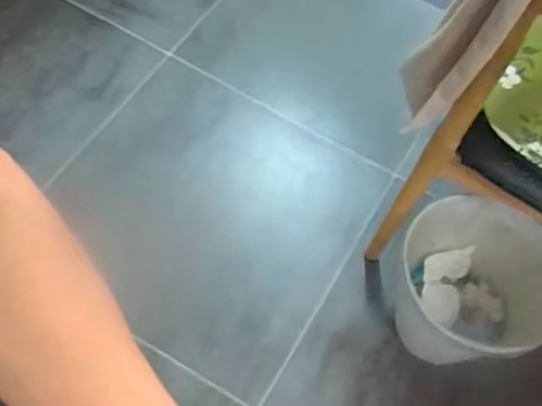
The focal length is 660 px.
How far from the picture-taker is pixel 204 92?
145.0 centimetres

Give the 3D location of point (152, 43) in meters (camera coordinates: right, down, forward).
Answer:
(-0.269, -0.362, 1.495)

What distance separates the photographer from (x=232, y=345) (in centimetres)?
118.0

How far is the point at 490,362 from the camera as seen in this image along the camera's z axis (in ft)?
3.84

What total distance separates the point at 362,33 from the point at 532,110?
0.66 metres

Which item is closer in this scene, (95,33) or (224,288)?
(224,288)

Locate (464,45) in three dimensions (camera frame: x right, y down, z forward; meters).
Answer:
(0.251, -0.205, 0.850)

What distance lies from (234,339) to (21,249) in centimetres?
91.7

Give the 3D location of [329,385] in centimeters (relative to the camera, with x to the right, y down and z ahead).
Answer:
(10.4, 32.4, 116.4)

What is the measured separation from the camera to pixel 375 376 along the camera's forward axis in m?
1.18

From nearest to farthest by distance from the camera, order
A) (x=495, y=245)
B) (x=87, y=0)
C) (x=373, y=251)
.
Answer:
(x=495, y=245) → (x=373, y=251) → (x=87, y=0)

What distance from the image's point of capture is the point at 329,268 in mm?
1255

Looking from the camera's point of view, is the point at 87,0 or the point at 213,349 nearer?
the point at 213,349

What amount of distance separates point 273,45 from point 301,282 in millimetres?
598

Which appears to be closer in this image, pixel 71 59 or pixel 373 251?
pixel 373 251

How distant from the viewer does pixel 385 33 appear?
1550 millimetres

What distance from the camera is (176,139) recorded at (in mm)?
1426

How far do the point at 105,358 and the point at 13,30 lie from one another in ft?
4.56

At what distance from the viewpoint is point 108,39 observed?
1.52m

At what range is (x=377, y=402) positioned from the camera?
1160 mm

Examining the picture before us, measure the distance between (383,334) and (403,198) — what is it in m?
0.28

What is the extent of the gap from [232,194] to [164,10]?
1.710 ft

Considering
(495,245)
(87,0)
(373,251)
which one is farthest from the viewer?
(87,0)
